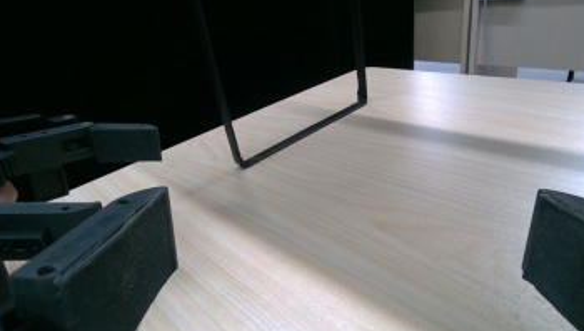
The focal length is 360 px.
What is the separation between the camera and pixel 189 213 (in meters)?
0.302

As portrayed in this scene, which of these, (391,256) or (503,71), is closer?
(391,256)

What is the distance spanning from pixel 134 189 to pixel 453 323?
0.299 metres

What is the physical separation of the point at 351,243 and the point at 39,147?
193 millimetres

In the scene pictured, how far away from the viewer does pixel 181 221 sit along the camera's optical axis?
0.958 feet

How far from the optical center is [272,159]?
0.365 meters

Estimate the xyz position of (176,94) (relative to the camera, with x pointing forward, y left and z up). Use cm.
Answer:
(107.4, 33.4, 20.5)

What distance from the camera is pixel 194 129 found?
1.135m

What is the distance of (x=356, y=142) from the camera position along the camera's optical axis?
368 mm

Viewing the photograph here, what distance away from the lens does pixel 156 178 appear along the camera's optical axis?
37.0 centimetres

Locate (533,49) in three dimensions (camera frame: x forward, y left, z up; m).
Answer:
(1.398, -0.965, 0.465)

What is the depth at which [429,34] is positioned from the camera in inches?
66.40

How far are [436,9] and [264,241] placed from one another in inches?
66.76

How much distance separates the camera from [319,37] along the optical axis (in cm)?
120.7

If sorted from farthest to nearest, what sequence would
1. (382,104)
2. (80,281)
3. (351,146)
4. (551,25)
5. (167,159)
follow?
(551,25), (382,104), (167,159), (351,146), (80,281)

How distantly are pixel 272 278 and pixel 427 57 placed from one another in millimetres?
1769

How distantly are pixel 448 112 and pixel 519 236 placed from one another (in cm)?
21.6

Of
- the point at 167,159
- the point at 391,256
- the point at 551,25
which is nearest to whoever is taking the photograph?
the point at 391,256

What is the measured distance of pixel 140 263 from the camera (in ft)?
0.257

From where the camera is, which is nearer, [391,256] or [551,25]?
[391,256]

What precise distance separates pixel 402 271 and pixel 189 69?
39.40 inches

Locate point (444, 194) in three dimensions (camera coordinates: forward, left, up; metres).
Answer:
(0.264, -0.114, -0.022)

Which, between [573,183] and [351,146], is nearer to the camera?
[573,183]
